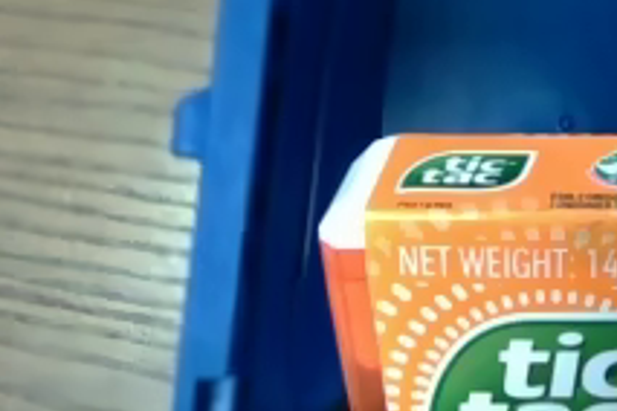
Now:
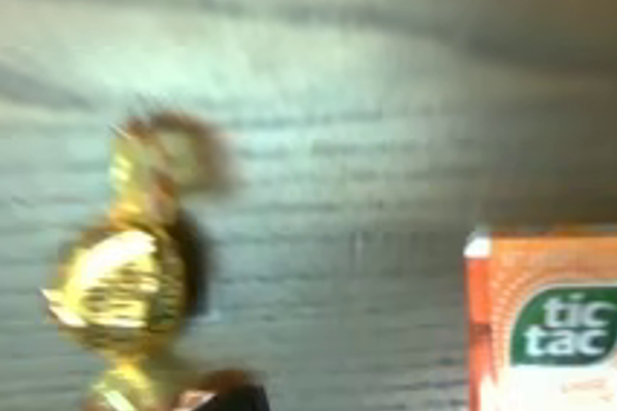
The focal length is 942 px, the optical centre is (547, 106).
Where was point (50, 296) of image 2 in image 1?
out of view
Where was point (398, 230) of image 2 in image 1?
out of view
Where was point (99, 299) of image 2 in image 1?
out of view
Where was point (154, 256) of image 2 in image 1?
out of view
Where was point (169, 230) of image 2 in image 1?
out of view
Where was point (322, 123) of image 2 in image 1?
out of view
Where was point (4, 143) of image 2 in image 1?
out of view
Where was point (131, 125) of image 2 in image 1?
out of view
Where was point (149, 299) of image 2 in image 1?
out of view
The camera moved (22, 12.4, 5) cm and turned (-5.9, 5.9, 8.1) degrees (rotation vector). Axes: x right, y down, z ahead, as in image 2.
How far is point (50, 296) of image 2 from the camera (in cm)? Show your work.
Match in image 1: out of view, so can't triangulate
Estimated depth ≈ 17.4 cm
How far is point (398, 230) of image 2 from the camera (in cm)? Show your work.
Match in image 1: out of view, so can't triangulate
Estimated depth ≈ 18.5 cm
